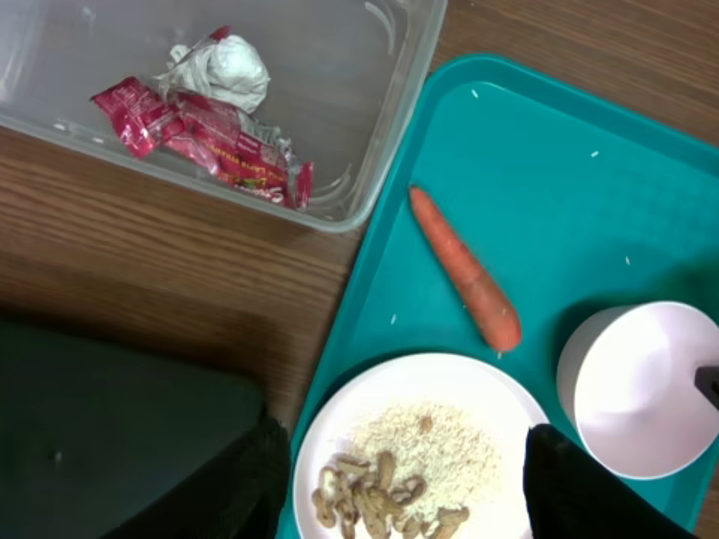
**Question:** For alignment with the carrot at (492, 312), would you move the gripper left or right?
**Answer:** right

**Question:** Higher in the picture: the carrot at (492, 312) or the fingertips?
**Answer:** the carrot at (492, 312)

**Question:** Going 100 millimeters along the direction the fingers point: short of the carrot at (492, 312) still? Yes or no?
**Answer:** yes

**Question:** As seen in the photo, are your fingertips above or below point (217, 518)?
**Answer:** above

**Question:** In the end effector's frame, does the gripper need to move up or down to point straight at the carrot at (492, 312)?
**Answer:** down

